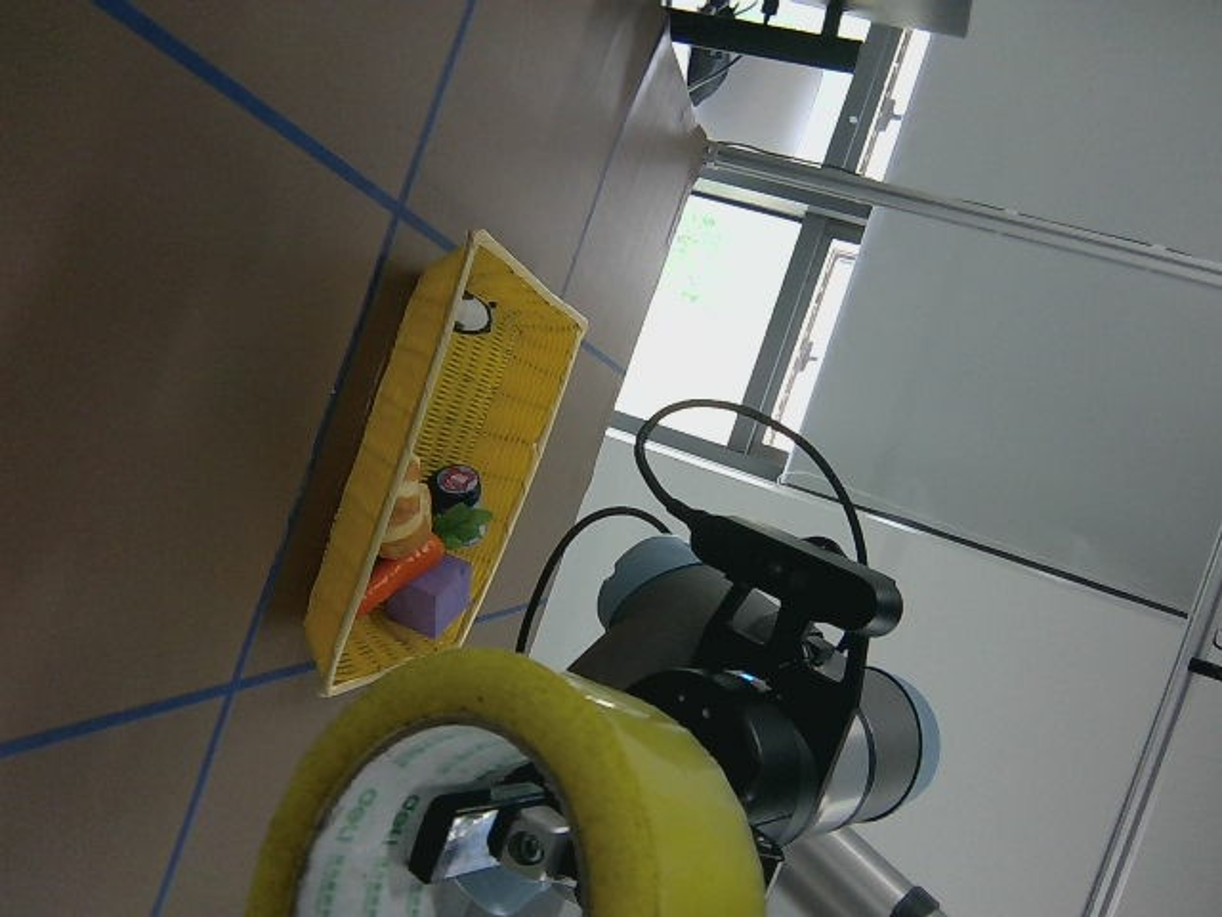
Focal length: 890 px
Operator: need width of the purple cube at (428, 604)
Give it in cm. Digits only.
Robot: 8.4
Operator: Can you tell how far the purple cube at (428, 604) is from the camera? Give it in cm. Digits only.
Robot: 84.5
